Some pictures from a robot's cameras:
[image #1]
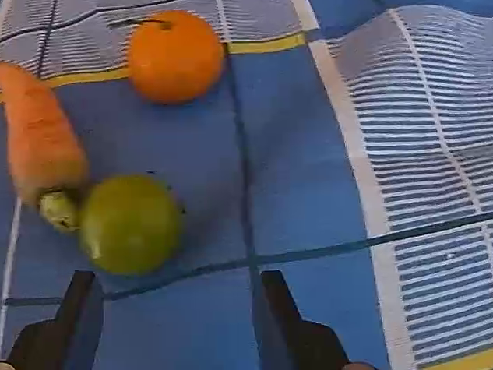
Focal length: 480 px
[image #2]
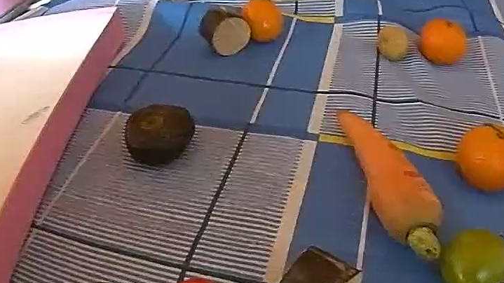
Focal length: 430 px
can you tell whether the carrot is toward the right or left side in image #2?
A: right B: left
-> A
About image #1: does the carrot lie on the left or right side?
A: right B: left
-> B
